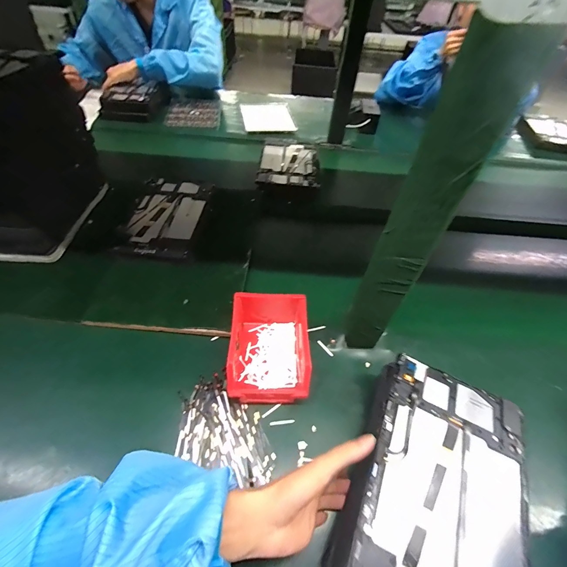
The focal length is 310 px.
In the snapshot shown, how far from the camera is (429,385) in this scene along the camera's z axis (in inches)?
14.49

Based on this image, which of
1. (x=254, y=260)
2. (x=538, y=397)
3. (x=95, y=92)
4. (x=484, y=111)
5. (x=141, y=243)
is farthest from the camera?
(x=95, y=92)

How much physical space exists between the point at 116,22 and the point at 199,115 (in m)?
0.59

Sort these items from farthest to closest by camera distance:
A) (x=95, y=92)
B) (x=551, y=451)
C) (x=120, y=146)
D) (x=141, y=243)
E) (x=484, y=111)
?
(x=95, y=92)
(x=120, y=146)
(x=141, y=243)
(x=551, y=451)
(x=484, y=111)

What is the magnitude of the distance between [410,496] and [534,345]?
1.319ft

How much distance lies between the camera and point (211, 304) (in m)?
0.52

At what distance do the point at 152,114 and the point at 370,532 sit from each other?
1223mm

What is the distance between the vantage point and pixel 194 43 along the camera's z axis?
1039mm

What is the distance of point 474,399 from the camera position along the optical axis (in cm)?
36.4

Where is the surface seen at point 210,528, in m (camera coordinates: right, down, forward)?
(-0.054, 0.183, 0.232)

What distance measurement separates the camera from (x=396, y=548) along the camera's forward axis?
0.27m

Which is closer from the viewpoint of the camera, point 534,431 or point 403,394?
point 403,394

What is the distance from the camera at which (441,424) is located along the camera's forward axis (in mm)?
340

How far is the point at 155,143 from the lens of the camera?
990 mm

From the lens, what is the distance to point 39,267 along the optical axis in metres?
0.56

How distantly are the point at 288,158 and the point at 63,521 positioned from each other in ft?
2.67

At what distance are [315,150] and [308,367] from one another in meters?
0.68

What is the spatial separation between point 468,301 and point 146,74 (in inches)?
45.78

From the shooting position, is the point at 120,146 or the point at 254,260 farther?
the point at 120,146

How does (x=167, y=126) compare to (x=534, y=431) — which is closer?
(x=534, y=431)

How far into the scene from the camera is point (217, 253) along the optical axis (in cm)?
59.9

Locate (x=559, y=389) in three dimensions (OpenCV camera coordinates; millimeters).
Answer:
(420, 161, 471)

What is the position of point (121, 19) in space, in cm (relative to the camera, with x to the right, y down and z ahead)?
(-59.3, -96.4, 113.0)
